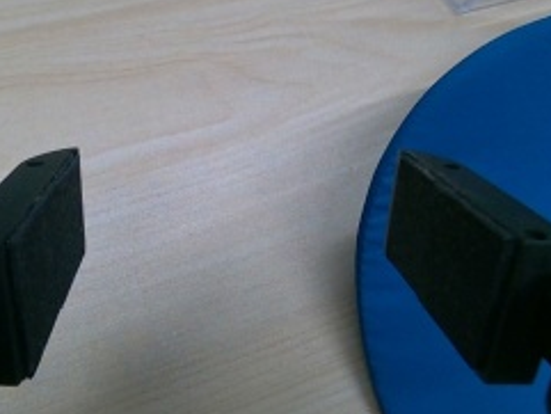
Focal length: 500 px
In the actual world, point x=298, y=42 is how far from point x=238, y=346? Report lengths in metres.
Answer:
approximately 0.114 metres
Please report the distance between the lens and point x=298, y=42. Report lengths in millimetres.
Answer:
approximately 188 millimetres
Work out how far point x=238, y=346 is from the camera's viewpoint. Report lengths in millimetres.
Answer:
approximately 135 millimetres
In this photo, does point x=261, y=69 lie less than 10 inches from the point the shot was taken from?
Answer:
yes
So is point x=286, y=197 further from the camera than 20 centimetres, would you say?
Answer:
no
